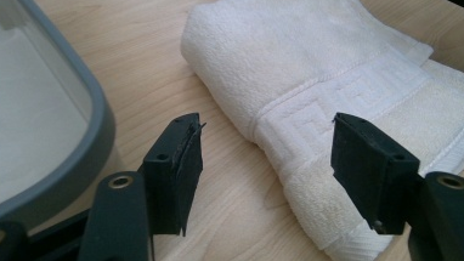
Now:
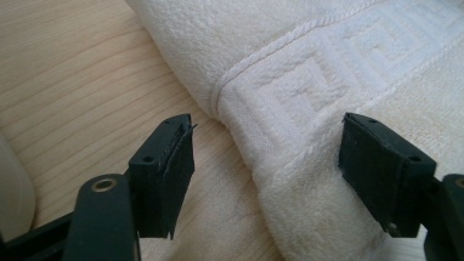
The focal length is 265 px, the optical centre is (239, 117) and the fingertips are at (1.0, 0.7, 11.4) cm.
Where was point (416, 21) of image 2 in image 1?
[387, 77]
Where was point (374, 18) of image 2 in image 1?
[357, 76]
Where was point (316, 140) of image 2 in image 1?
[320, 152]
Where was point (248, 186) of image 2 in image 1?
[272, 188]
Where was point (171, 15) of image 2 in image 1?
[223, 72]
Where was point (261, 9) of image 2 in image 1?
[283, 70]
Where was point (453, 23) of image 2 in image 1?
[414, 78]
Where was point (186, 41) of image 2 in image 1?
[233, 89]
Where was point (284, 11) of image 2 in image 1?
[297, 72]
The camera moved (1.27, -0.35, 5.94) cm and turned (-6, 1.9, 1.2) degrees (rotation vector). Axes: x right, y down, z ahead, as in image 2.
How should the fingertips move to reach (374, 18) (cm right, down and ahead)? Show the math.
Same point in image 1: (357, 76)
Lens distortion: small
With the camera's turn undone = (357, 76) rotated by (6, -1.9, -1.2) degrees = (348, 45)
Disparity in y = 45 - 18 = 27 px
Pixels from centre = 45 - 117 = -72 px
Depth = (focal length · move down - pixels from centre · move ahead) / disparity = (265 · (-0.35) - (-72) · 5.94) / 27 = (-92.75 - (-427.68)) / 27 = 334.93 / 27 = 12.4 cm
Right of the camera = (x - centre x) · depth / focal length = (374 - 239) · 12.4 / 265 = 6.3 cm
Down from the camera = (y - centre y) · depth / focal length = (18 - 117) · 12.4 / 265 = -4.6 cm
Offset = (right, down, depth) - fingertips = (6.3, -4.6, 12.4) - (1.0, 0.7, 11.4) = (5.3, -5.3, 1.0) cm
Between the fingers? no
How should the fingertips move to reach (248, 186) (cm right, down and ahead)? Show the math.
Same point in image 1: (272, 188)
Lens distortion: small
With the camera's turn undone = (272, 188) rotated by (6, -1.9, -1.2) degrees = (264, 158)
Disparity in y = 158 - 186 = -28 px
Pixels from centre = 158 - 117 = 41 px
Depth = (focal length · move down - pixels from centre · move ahead) / disparity = (265 · (-0.35) - 41 · 5.94) / (-28) = (-92.75 - 243.54) / (-28) = -336.29 / (-28) = 12.0 cm
Right of the camera = (x - centre x) · depth / focal length = (248 - 239) · 12.0 / 265 = 0.4 cm
Down from the camera = (y - centre y) · depth / focal length = (186 - 117) · 12.0 / 265 = 3.1 cm
Offset = (right, down, depth) - fingertips = (0.4, 3.1, 12.0) - (1.0, 0.7, 11.4) = (-0.6, 2.4, 0.6) cm
Between the fingers? no
